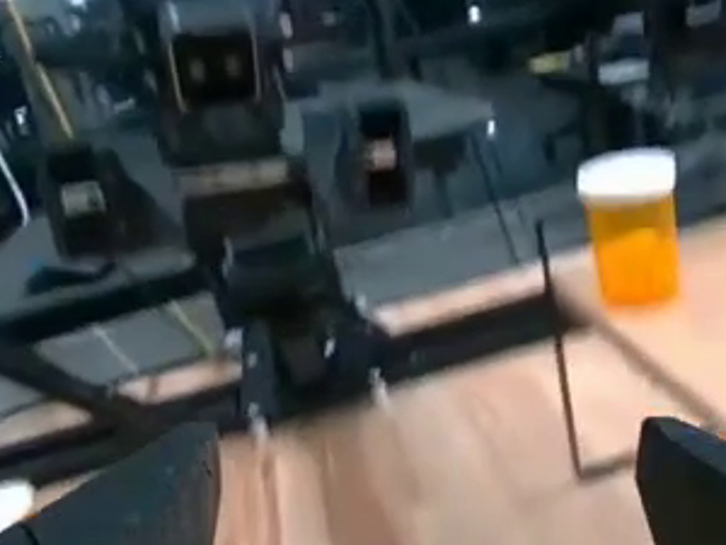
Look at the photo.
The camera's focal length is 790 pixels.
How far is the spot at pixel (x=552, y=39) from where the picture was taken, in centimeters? I'd say 349.5 cm.
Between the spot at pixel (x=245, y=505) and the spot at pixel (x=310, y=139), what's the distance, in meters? I get 0.298 m.
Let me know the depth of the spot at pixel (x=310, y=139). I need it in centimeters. The depth is 39.8 cm.
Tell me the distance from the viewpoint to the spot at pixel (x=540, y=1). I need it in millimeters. 3455 mm.
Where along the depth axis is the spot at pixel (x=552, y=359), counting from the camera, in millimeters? I'd estimate 654 mm.
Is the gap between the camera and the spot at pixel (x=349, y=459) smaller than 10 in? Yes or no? no
